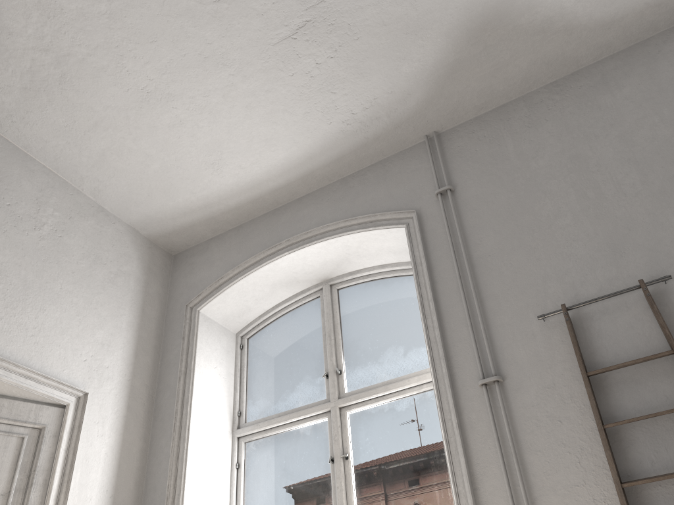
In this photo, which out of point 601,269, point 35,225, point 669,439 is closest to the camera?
point 669,439

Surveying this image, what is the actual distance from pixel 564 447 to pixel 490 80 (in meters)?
2.35

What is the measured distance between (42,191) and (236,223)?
4.78 ft

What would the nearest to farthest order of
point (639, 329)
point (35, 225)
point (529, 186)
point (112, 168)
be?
point (639, 329)
point (529, 186)
point (35, 225)
point (112, 168)

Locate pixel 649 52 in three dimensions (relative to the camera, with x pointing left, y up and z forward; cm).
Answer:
(-194, 127, 362)

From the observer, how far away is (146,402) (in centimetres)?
425

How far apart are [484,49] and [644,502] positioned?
2.66 m

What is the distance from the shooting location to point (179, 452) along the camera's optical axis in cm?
395

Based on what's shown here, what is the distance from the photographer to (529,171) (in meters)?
3.64

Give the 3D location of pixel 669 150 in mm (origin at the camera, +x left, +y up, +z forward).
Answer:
(-1838, 590, 3224)

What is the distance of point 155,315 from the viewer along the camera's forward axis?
4659mm

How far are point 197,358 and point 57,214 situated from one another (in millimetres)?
1433

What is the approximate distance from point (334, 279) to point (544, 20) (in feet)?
7.69

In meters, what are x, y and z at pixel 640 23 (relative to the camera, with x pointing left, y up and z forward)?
(-1.87, 1.45, 3.60)

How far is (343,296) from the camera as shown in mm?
4584

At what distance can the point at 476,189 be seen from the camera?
378 cm

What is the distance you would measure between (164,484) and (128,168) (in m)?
2.23

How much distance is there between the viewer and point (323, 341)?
4433 mm

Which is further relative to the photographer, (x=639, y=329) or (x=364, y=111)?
(x=364, y=111)

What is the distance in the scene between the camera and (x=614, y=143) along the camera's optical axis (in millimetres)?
3426

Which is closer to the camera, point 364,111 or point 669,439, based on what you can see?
point 669,439

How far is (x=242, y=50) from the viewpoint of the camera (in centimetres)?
357

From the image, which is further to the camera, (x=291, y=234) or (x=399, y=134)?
(x=291, y=234)
